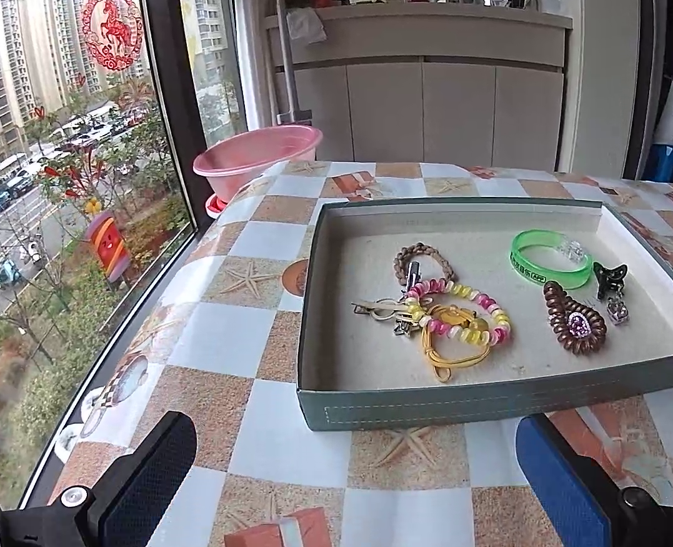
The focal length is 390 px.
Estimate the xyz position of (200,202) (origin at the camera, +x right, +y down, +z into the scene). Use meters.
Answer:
(-0.453, -0.240, 1.223)

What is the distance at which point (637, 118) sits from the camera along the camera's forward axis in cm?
109.0

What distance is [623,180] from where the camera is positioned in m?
0.46

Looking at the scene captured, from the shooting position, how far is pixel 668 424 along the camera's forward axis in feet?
0.52

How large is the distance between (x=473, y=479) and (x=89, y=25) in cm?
109.1

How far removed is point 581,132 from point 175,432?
1592 mm

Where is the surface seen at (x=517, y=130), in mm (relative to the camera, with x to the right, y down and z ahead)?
(725, -594, 1372)

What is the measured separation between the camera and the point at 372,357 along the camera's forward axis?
0.24 m

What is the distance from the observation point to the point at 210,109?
1.28 meters

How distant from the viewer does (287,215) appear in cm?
40.8

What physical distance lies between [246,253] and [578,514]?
32.4cm

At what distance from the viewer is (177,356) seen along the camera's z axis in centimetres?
24.4

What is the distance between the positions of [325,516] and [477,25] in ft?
5.04

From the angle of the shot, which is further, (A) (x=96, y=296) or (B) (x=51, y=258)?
(A) (x=96, y=296)

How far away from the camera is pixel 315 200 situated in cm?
43.9

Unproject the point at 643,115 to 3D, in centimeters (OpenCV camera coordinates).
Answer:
(119.4, -66.0, 107.3)

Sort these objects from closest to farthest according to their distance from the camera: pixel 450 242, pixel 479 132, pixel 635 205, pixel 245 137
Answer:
pixel 450 242, pixel 635 205, pixel 245 137, pixel 479 132

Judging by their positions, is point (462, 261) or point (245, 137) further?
point (245, 137)

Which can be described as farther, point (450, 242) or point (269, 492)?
point (450, 242)

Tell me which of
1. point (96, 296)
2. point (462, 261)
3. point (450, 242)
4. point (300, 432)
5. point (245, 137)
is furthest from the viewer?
point (245, 137)

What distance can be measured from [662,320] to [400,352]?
221mm

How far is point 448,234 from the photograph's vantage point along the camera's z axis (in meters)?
0.35

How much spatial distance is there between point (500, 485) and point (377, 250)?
22.3 cm
